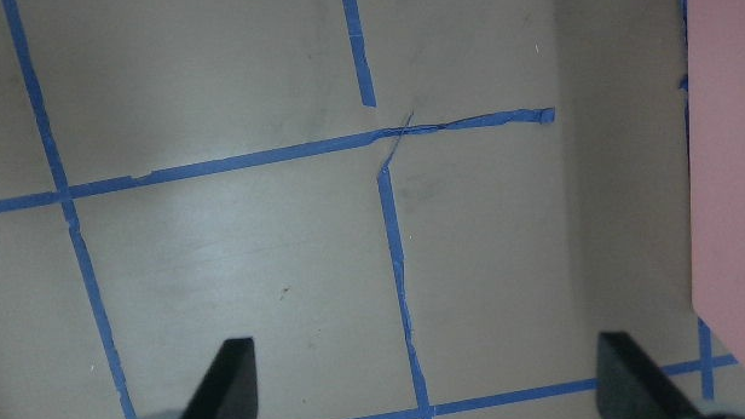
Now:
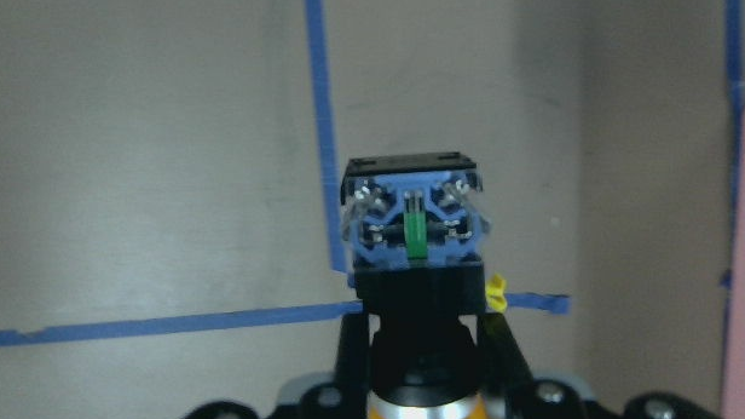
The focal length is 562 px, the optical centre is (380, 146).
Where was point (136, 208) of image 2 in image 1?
[209, 71]
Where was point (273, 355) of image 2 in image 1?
[326, 178]
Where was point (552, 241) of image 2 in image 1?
[536, 65]
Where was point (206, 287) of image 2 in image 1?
[269, 128]
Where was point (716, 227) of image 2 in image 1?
[671, 40]
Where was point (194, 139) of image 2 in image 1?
[246, 11]
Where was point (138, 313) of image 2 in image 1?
[220, 153]
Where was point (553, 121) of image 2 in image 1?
out of view
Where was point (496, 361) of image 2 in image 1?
on the gripper
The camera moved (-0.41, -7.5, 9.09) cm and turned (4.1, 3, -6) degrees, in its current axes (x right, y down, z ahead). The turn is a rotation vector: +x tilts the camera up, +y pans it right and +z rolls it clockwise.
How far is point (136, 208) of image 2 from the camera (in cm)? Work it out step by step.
Match in image 1: (209, 71)
Lens distortion: small
With the camera's turn undone = (209, 71) rotated by (-4.1, -3, 6) degrees = (185, 92)
Parallax in y = 92 - 208 = -116 px
Pixels from centre = 92 - 146 = -54 px
Depth = (focal length * move down - pixels from centre * move ahead) / parallax = (562 * (-7.5) - (-54) * 9.09) / (-116) = (-4215 - (-490.86)) / (-116) = -3724.14 / (-116) = 32.1 cm
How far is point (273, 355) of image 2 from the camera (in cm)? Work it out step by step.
Match in image 1: (326, 178)
Lens distortion: small
With the camera's turn undone = (326, 178) rotated by (-4.1, -3, 6) degrees = (291, 211)
Parallax in y = 211 - 355 = -144 px
Pixels from centre = 211 - 146 = 65 px
Depth = (focal length * move down - pixels from centre * move ahead) / parallax = (562 * (-7.5) - 65 * 9.09) / (-144) = (-4215 - 590.85) / (-144) = -4805.85 / (-144) = 33.4 cm
